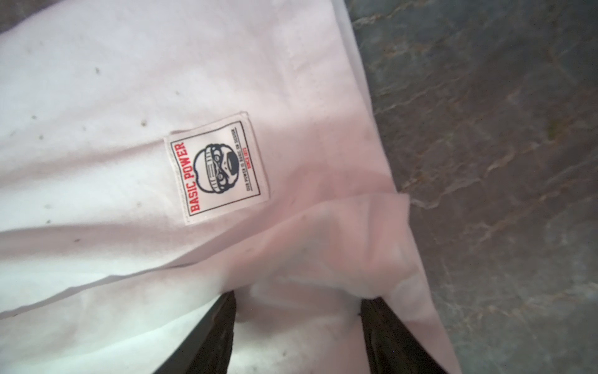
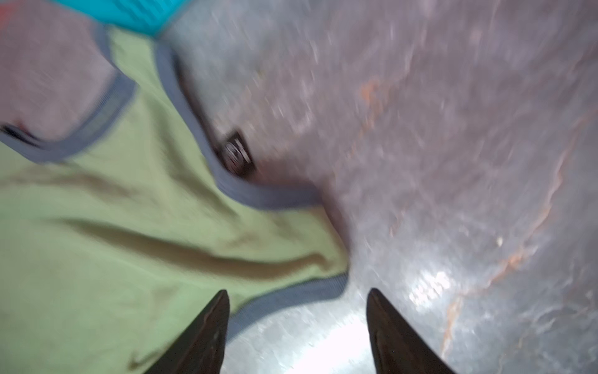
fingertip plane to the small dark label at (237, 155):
12.6cm
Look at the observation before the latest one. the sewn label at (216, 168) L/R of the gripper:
left
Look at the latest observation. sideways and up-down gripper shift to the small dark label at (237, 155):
left: 5.1cm and up: 2.0cm
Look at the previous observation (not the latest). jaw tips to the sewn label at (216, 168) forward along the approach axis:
2.4cm
